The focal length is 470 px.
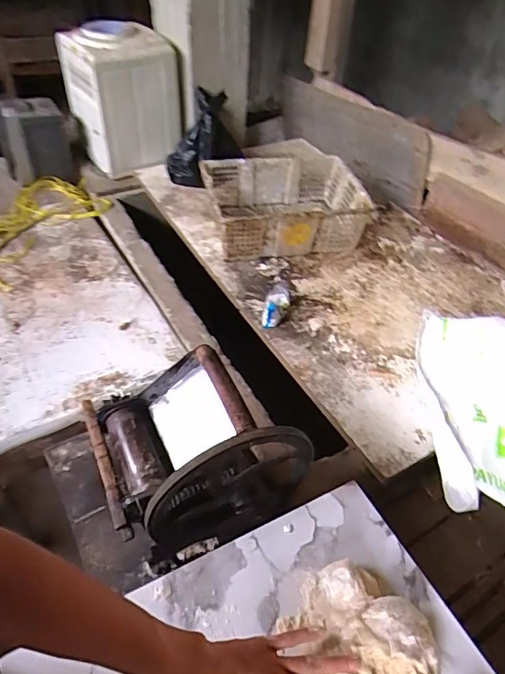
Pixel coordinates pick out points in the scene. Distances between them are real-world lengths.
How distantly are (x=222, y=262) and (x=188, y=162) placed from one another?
16.22 inches

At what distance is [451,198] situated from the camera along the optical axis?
1522 millimetres

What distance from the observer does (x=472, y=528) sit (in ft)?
3.418

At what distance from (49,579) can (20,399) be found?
74.7 centimetres

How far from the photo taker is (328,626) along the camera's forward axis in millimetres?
533

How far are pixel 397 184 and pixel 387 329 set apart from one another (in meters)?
0.750

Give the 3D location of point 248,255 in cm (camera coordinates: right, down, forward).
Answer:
(-1.2, -23.7, 136.7)

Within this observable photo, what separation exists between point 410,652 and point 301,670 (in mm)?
117

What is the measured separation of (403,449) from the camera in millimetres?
980

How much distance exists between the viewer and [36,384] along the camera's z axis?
107.1 centimetres

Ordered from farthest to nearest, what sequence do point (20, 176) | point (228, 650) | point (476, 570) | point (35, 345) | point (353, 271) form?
point (20, 176) > point (353, 271) > point (35, 345) > point (476, 570) > point (228, 650)

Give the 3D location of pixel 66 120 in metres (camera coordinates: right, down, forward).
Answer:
(-0.617, -0.717, 1.563)

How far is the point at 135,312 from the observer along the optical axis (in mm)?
1222

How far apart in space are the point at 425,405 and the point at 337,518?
48.7 cm

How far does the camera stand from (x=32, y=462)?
3.464 ft

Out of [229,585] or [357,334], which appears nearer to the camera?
[229,585]

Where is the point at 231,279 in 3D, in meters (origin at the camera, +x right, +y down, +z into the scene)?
(-0.058, -0.162, 1.322)

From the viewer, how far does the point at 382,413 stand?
3.418 feet

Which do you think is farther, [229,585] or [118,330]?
[118,330]

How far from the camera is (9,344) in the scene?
1.130 m

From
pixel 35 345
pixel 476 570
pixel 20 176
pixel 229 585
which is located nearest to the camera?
pixel 229 585

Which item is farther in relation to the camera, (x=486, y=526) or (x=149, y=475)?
(x=486, y=526)

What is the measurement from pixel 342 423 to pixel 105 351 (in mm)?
584
